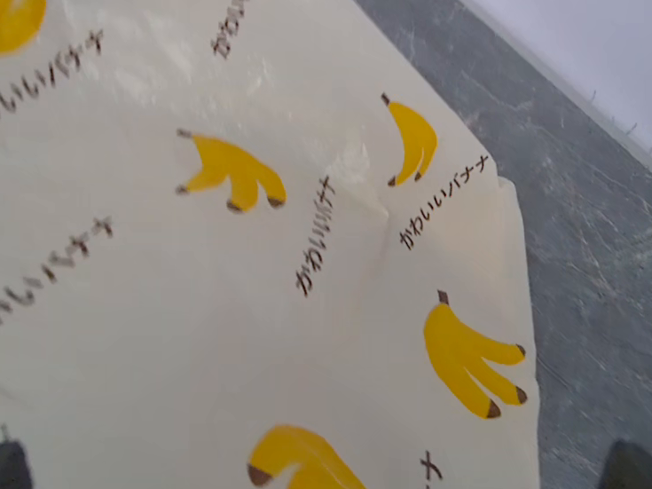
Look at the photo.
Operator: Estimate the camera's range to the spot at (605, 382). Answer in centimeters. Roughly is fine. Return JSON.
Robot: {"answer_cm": 45}
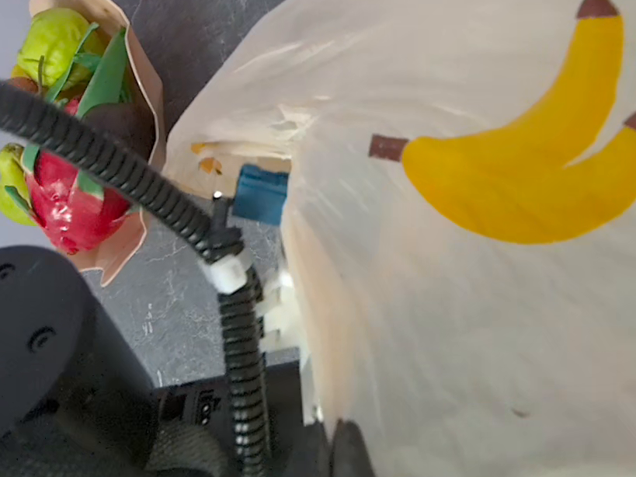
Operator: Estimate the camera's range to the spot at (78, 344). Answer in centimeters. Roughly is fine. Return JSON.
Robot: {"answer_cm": 13}
